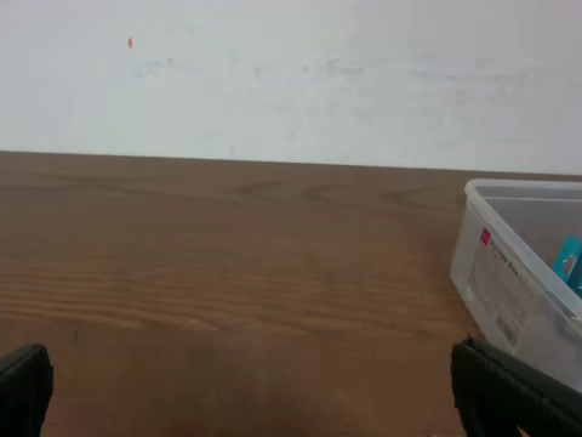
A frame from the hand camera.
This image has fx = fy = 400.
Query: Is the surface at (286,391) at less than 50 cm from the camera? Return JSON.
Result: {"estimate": true}
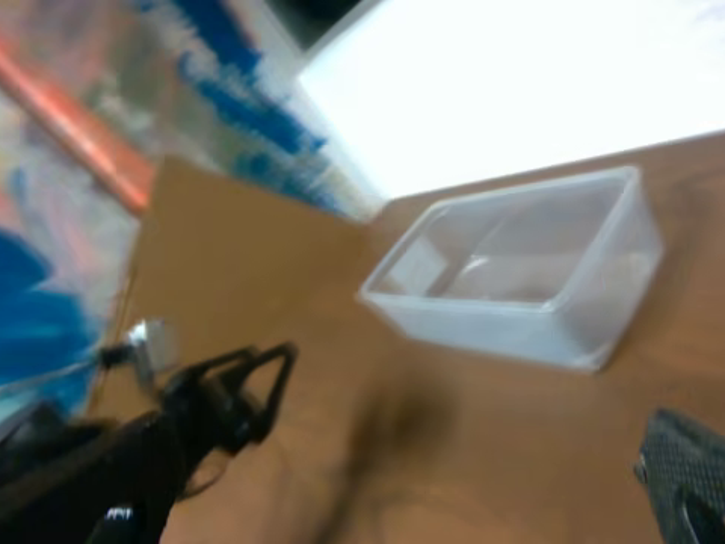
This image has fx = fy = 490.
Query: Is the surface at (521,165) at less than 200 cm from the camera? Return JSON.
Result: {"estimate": true}
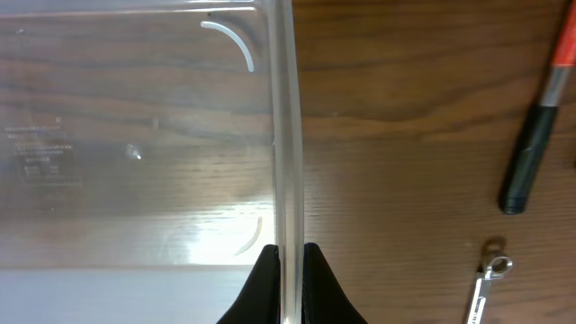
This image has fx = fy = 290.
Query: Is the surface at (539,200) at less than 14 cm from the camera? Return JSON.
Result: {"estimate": false}
